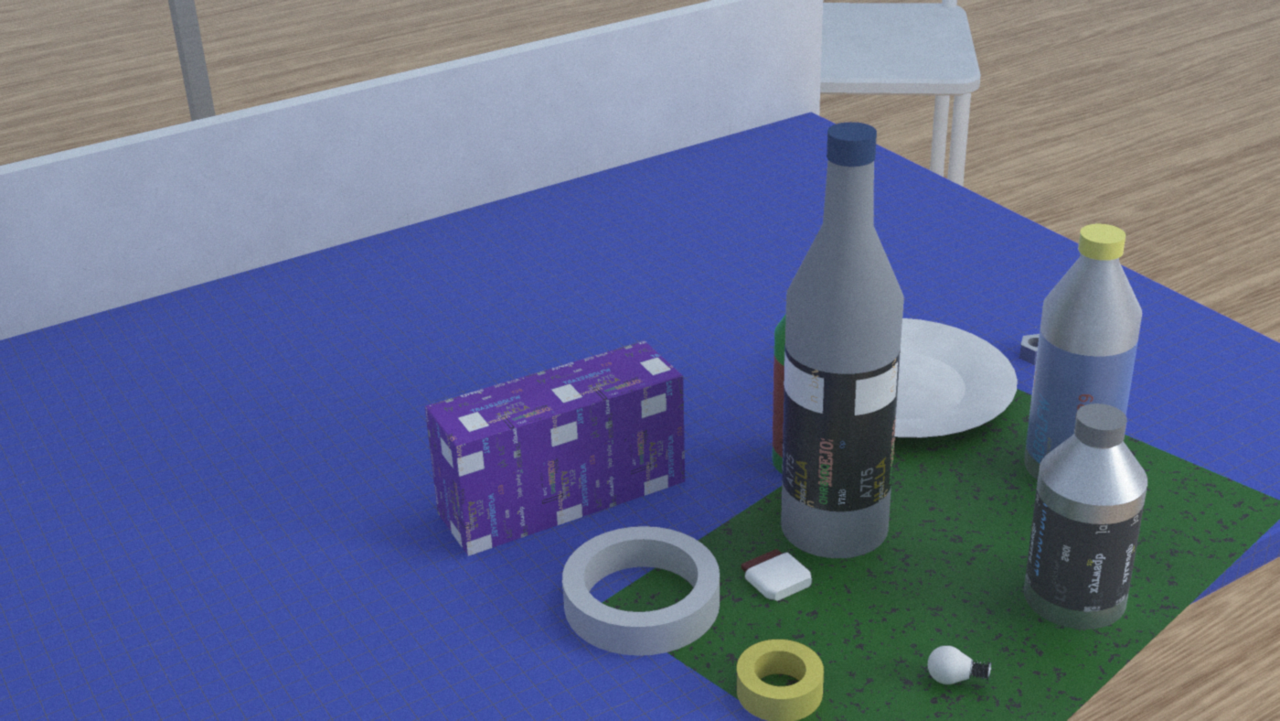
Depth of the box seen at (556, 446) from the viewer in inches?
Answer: 41.8
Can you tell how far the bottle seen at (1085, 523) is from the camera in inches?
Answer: 37.1
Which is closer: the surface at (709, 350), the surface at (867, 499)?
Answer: surface at (867, 499)
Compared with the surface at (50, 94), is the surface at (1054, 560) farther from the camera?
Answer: no
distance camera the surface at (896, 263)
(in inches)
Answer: 56.2
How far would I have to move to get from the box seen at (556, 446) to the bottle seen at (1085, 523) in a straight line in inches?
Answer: 14.1
